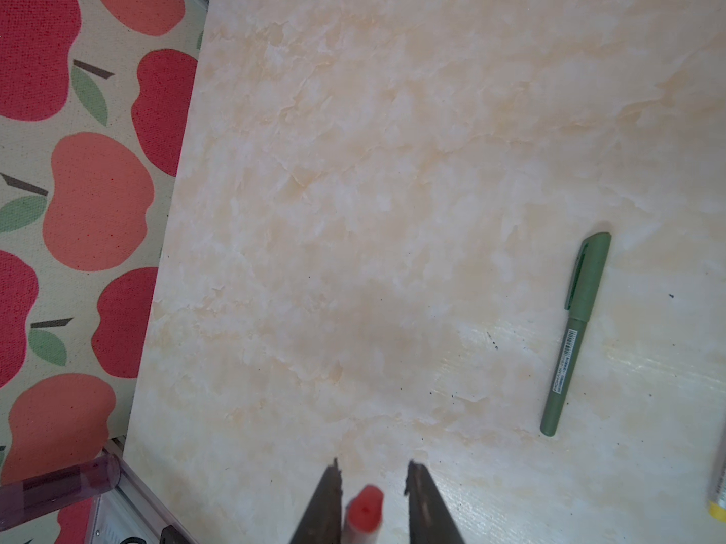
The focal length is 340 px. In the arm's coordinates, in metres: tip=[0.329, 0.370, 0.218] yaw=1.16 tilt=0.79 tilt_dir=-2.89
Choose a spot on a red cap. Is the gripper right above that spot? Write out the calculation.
Red cap: at (366, 505)
Going straight down, the gripper lands at: (369, 483)
Error right in the image ≈ 0.002 m
Error up in the image ≈ -0.002 m
Image right, in the arm's axes = (cos(yaw), sin(yaw)) = (cos(1.16), sin(1.16)) = (0.399, 0.917)
Image up, in the arm's axes = (-sin(yaw), cos(yaw)) = (-0.917, 0.399)
Move = error right × image right + error up × image up = 0.002 × (0.399, 0.917) + (-0.002) × (-0.917, 0.399) = (0.003, 0.001) m
New position = tip + move = (0.329, 0.370) + (0.003, 0.001) = (0.332, 0.371) m
Distance to move = √(0.003² + 0.001²) = 0.003 m
Lined up (within 0.02 m)? 0.003 < 0.02, so yes
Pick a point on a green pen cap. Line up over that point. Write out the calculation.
Green pen cap: at (583, 289)
Going straight down, the gripper lands at: (369, 483)
Error right in the image ≈ 0.056 m
Error up in the image ≈ 0.066 m
Image right, in the arm's axes = (cos(yaw), sin(yaw)) = (cos(1.16), sin(1.16)) = (0.399, 0.917)
Image up, in the arm's axes = (-sin(yaw), cos(yaw)) = (-0.917, 0.399)
Move = error right × image right + error up × image up = 0.056 × (0.399, 0.917) + 0.066 × (-0.917, 0.399) = (-0.038, 0.078) m
New position = tip + move = (0.329, 0.370) + (-0.038, 0.078) = (0.291, 0.448) m
Distance to move = √((-0.038)² + 0.078²) = 0.087 m
Lined up to begin with (within 0.02 m)? 0.087 ≥ 0.02, so no
